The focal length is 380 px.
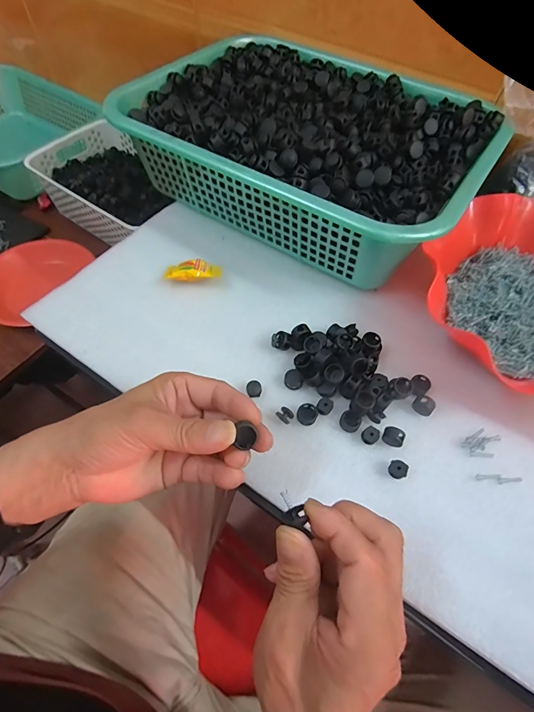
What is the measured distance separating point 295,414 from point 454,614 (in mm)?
171

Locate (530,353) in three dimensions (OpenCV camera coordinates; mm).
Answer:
(233, -2, 333)

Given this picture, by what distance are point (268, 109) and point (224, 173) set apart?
0.135 m

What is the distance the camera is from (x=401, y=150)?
1.298 ft

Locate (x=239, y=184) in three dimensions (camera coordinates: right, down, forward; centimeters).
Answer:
(-2.7, -16.8, 36.7)

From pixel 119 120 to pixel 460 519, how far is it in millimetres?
483

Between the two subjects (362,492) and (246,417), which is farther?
(362,492)

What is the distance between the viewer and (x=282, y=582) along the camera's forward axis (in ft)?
0.656

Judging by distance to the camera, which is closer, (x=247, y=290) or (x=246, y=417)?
(x=246, y=417)

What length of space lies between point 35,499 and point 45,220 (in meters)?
0.698

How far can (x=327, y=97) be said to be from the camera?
1.459ft

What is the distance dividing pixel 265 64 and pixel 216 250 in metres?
0.264

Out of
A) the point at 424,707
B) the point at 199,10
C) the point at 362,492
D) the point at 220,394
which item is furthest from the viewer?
the point at 199,10

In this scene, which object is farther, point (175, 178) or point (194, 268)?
point (175, 178)

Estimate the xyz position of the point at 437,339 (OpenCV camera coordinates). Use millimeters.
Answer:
(164, -16, 360)

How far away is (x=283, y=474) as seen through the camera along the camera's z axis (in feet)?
0.984

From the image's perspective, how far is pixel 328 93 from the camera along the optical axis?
1.455ft

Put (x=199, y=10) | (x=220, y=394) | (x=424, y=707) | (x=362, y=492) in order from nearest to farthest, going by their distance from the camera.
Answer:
(x=220, y=394), (x=362, y=492), (x=424, y=707), (x=199, y=10)

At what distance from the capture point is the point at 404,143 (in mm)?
400

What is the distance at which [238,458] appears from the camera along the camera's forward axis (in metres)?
0.232

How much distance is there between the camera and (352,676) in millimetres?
166

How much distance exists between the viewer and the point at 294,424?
31.6 cm

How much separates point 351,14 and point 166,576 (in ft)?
2.268
